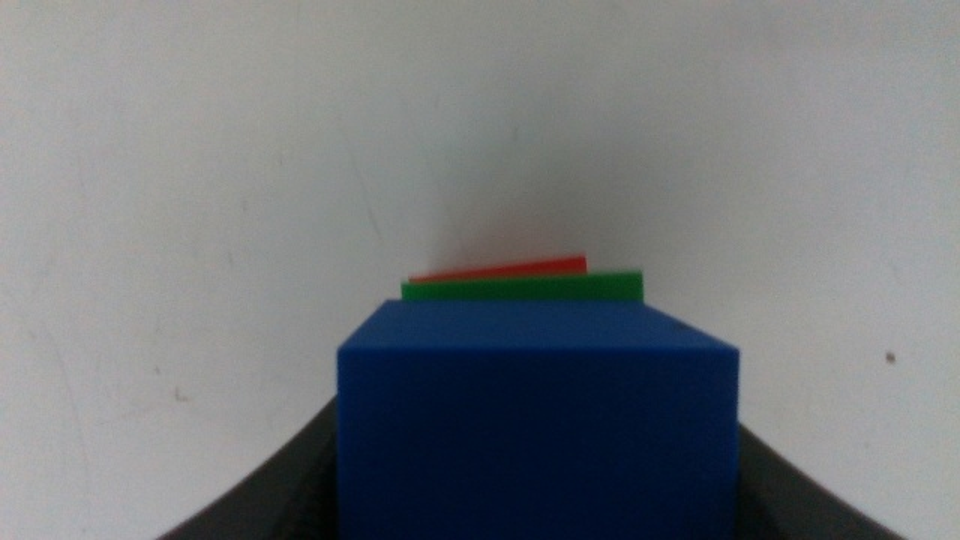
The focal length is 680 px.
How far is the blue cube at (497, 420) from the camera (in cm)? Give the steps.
Physical size ≈ 5.8 cm
Edges: (338, 420), (735, 420)
Size in the image = 735 − 338 = 397 px
Depth = focal length × physical size ÷ size in the image = 680 × 5.8 ÷ 397 = 9.9 cm
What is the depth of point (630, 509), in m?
0.10
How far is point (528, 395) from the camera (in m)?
0.10
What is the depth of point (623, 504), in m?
0.10
